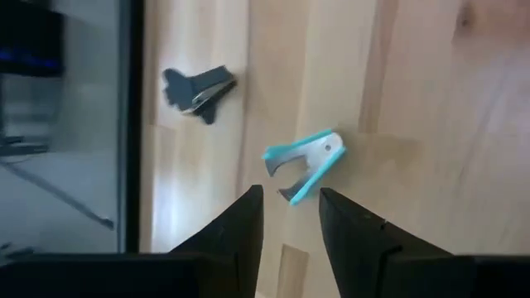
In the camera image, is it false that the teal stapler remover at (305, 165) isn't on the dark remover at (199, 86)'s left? No.
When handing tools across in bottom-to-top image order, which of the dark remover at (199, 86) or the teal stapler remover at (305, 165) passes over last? The dark remover.
